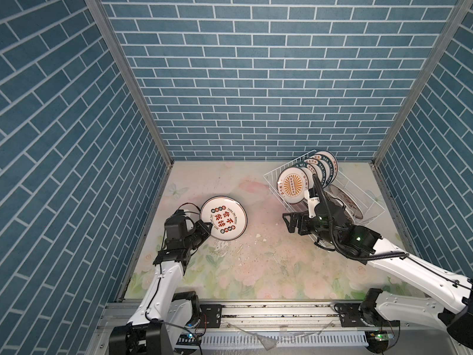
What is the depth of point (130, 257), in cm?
92.3
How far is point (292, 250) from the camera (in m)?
0.91
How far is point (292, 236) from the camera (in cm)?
95.2
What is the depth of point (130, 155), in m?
0.92
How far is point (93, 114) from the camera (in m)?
0.72
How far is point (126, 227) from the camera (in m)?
0.89
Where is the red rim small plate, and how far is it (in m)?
(334, 161), 1.030 m
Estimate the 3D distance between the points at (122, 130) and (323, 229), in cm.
84.5
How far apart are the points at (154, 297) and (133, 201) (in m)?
0.58
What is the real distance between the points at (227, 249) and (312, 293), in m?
0.37
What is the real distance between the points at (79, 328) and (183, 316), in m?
0.36
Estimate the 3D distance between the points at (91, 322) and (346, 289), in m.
0.88
